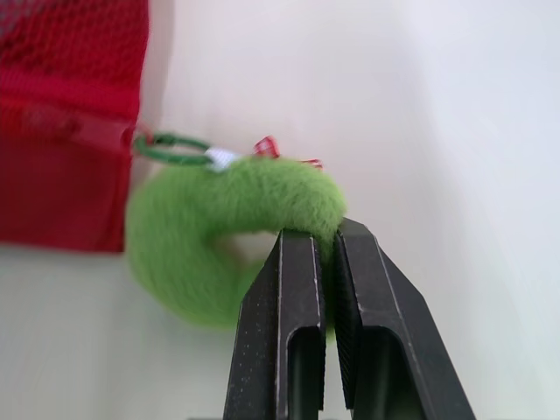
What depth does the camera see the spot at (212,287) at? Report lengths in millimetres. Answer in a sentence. In camera coordinates, the spot at (212,287) has a depth of 93 mm.
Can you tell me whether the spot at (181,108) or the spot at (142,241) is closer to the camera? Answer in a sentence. Of the spot at (181,108) and the spot at (142,241), nearest the camera position is the spot at (142,241).
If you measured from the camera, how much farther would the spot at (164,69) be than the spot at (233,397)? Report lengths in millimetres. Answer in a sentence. Subtracting the depth of the spot at (233,397) from that of the spot at (164,69) gives 76 mm.
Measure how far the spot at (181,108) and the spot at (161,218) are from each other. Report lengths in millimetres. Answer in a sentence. The spot at (161,218) lies at a distance from the spot at (181,108) of about 53 mm.
